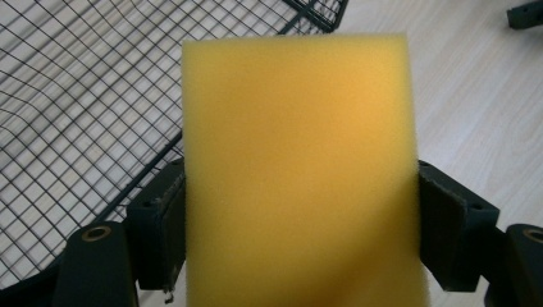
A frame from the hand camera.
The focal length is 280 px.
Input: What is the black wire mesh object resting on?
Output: The pale wood-look surface
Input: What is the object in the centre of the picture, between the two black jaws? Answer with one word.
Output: Sponge
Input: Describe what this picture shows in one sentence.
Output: A black gripper holds a yellow-orange sponge block above a pale wood-look surface, with a black wire mesh object beside it.
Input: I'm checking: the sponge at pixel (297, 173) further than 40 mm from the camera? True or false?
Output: true
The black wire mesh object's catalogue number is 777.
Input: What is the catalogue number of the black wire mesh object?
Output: Its catalogue number is 777.
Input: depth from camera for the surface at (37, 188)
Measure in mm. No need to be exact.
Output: 213 mm
